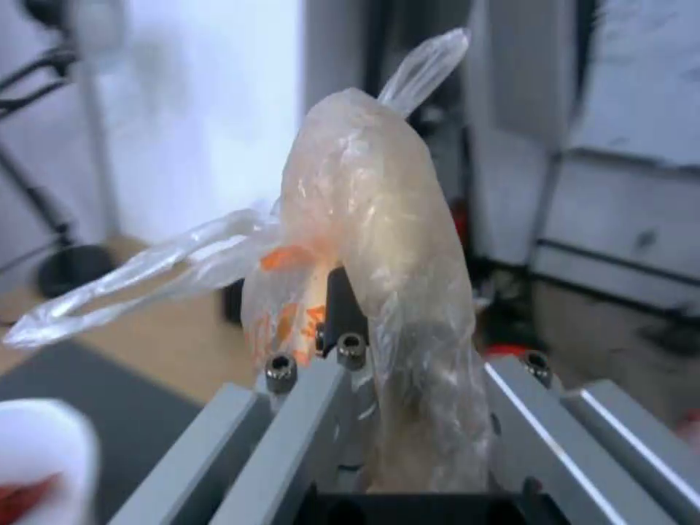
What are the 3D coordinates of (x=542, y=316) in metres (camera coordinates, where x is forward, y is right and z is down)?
(2.422, 1.317, 0.266)

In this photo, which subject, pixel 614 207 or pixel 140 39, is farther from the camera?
pixel 614 207

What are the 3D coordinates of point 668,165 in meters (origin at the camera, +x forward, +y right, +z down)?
(2.279, 2.063, -0.487)

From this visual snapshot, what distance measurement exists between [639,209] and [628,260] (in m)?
0.297

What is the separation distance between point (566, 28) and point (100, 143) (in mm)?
1424

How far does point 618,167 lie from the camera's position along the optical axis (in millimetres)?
2515

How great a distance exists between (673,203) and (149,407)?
325.6cm

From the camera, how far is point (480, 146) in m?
2.727

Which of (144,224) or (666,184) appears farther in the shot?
(666,184)

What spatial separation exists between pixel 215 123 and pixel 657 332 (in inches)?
116.08

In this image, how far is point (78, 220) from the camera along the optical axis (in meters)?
0.879

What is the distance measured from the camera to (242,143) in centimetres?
71.0

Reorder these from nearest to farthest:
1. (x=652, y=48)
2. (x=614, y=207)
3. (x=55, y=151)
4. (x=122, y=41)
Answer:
(x=122, y=41) → (x=55, y=151) → (x=652, y=48) → (x=614, y=207)

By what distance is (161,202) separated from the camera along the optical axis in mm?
841

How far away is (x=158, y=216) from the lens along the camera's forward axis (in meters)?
0.860

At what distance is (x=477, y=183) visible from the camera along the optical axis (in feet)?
9.224

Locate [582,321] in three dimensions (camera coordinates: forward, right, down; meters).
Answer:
(2.424, 1.598, 0.293)

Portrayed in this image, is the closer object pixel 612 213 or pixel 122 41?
pixel 122 41

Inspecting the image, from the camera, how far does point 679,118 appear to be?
2.183m

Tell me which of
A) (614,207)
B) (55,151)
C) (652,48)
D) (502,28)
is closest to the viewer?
(55,151)

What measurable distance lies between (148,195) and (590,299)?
2.938 metres

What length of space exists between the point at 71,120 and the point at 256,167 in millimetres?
466

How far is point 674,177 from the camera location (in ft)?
7.941
